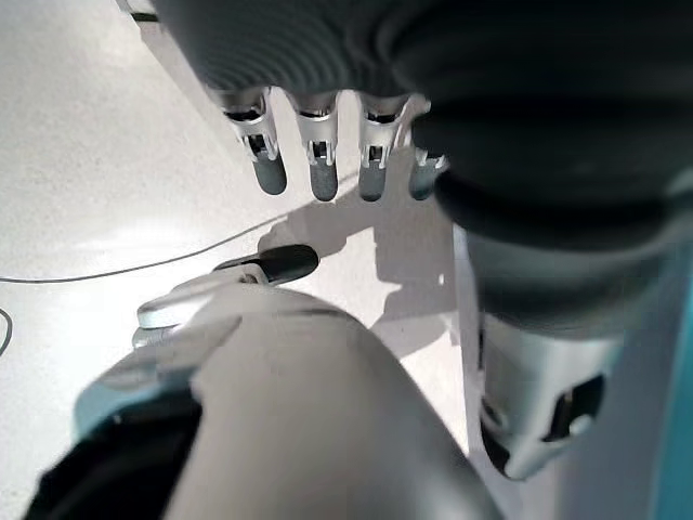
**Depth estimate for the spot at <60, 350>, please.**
59.6 cm

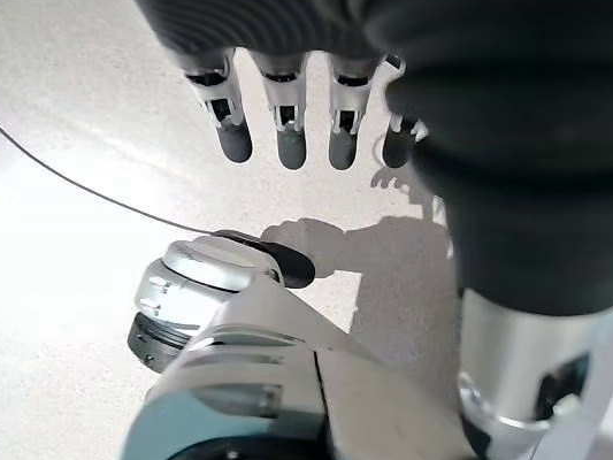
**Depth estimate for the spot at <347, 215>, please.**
69.0 cm

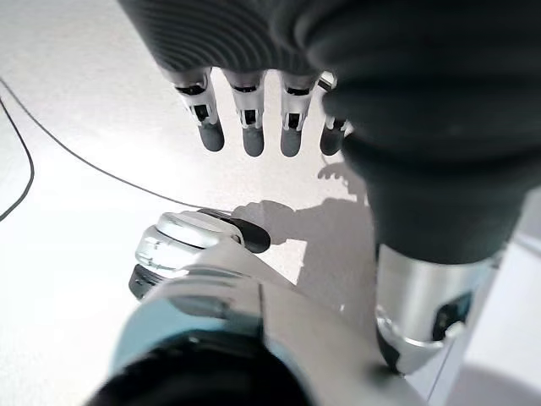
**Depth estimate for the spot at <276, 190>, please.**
67.8 cm

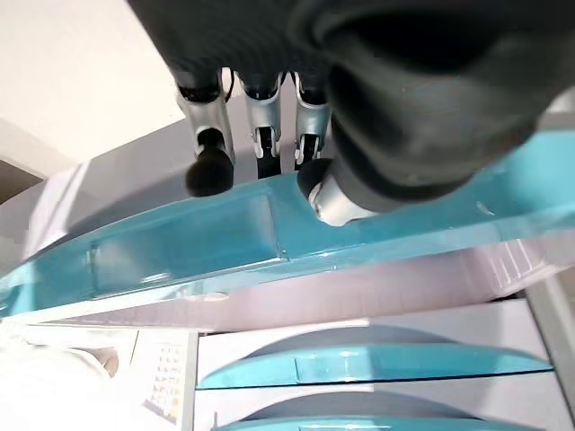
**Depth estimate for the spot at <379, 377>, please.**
30.3 cm

